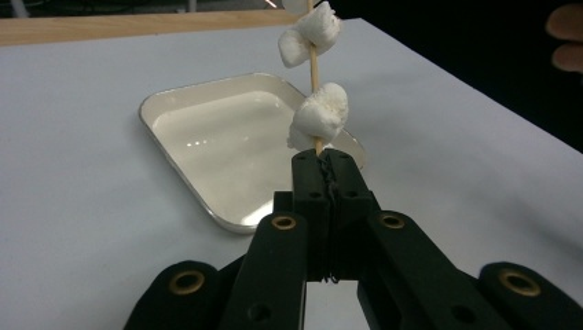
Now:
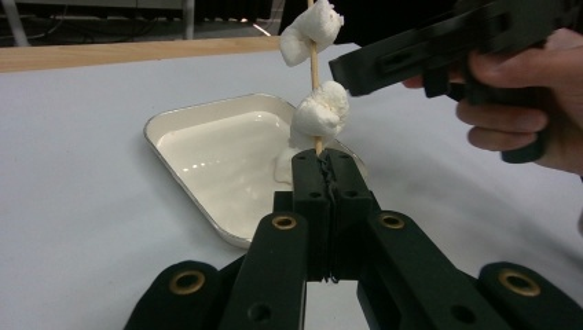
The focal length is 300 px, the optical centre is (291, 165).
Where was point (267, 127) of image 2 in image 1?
[266, 107]
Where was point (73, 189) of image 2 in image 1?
[68, 172]
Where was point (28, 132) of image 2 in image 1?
[21, 112]
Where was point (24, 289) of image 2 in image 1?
[19, 273]
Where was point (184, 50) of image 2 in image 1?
[184, 24]
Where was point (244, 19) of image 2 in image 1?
out of view
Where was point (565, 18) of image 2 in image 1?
out of view
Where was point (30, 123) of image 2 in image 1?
[23, 102]
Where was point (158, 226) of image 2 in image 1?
[154, 211]
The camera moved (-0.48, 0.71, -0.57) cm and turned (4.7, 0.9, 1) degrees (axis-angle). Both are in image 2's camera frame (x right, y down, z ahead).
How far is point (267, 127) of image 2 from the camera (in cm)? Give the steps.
Same point in image 1: (266, 107)
Lens distortion: small
With the camera's turn undone = (266, 107) rotated by (-4.7, -0.9, -1) degrees = (261, 133)
Parallax in x = 261 - 267 = -6 px, too small to triangulate
Depth by eye ~ 30.6 cm
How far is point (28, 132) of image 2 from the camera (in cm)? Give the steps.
Same point in image 1: (21, 112)
Lens distortion: small
With the camera's turn undone = (21, 112) rotated by (-4.7, -0.9, -1) degrees = (15, 141)
Parallax in x = 15 - 28 = -13 px
Pixels from centre = 15 - 291 = -276 px
Depth = (focal length * move right - pixels from centre * move ahead) / parallax = (300 * (-0.48) - (-276) * (-0.57)) / (-13) = (-144 - 157.32) / (-13) = -301.32 / (-13) = 23.2 cm
